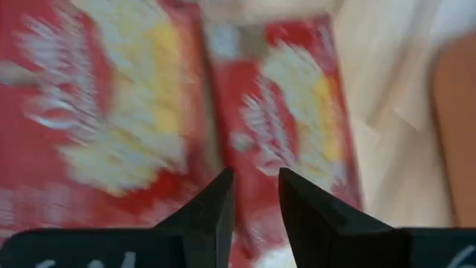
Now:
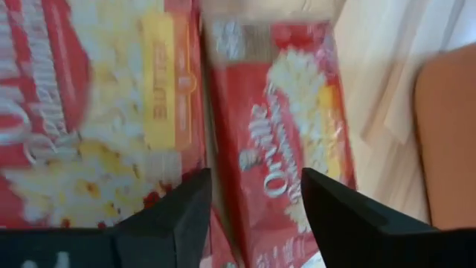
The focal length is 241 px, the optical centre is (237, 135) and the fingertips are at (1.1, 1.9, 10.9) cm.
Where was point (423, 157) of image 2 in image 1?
[443, 144]
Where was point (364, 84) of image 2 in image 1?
[371, 73]
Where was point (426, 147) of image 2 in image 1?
[445, 134]
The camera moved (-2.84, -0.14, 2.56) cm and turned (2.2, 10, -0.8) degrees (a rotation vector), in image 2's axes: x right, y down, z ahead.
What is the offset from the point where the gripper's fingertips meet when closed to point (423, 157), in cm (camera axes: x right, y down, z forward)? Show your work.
Same point in image 1: (443, 144)
Lens distortion: small
Corrected for the turn = (443, 144) rotated by (-2.2, -10, 0.8) degrees = (379, 154)
Shift in x = 379 - 423 = -44 px
Pixels from centre = 379 - 237 = 142 px
Depth = (focal length · move right - pixels from centre · move ahead) / shift = (241 · (-2.84) - 142 · 2.56) / (-44) = (-684.44 - 363.52) / (-44) = -1047.96 / (-44) = 23.8 cm
Right of the camera ≈ 18.6 cm
Down from the camera ≈ 2.2 cm
From the fingertips = (right, down, depth) - fingertips = (18.6, 2.2, 23.8) - (1.1, 1.9, 10.9) = (17.5, 0.3, 12.9) cm
Between the fingers? no
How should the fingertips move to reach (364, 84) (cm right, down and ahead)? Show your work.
Same point in image 1: (371, 73)
Lens distortion: small
Corrected for the turn = (371, 73) rotated by (-2.2, -10, 0.8) degrees = (320, 88)
Shift in x = 320 - 364 = -44 px
Pixels from centre = 320 - 237 = 83 px
Depth = (focal length · move right - pixels from centre · move ahead) / shift = (241 · (-2.84) - 83 · 2.56) / (-44) = (-684.44 - 212.48) / (-44) = -896.92 / (-44) = 20.4 cm
Right of the camera ≈ 10.9 cm
Down from the camera ≈ -4.3 cm
From the fingertips = (right, down, depth) - fingertips = (10.9, -4.3, 20.4) - (1.1, 1.9, 10.9) = (9.8, -6.2, 9.5) cm
Between the fingers? no
